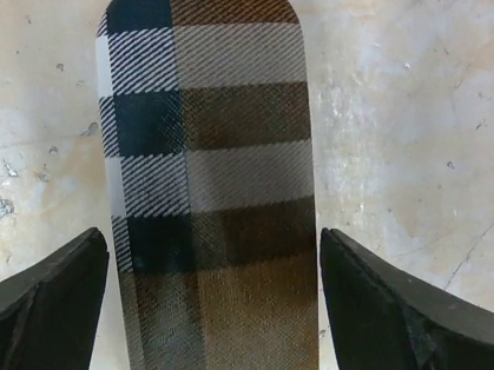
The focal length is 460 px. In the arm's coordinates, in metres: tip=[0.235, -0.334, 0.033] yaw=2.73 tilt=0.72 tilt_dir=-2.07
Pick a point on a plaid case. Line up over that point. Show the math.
Plaid case: pixel (203, 86)
Spot straight below the gripper: (214, 241)
Gap right in the picture ≈ -0.004 m
Gap up in the picture ≈ 0.049 m
Picture right, in the arm's axes = (cos(yaw), sin(yaw)) = (cos(2.73), sin(2.73)) = (-0.916, 0.400)
Picture up, in the arm's axes = (-sin(yaw), cos(yaw)) = (-0.400, -0.916)
Move = gap right × picture right + gap up × picture up = -0.004 × (-0.916, 0.400) + 0.049 × (-0.400, -0.916) = (-0.016, -0.046) m
Target = tip + move = (0.235, -0.334) + (-0.016, -0.046) = (0.219, -0.380) m
Distance to move = √((-0.016)² + (-0.046)²) = 0.049 m
Lined up already (within 0.02 m)? 0.049 ≥ 0.02, so no
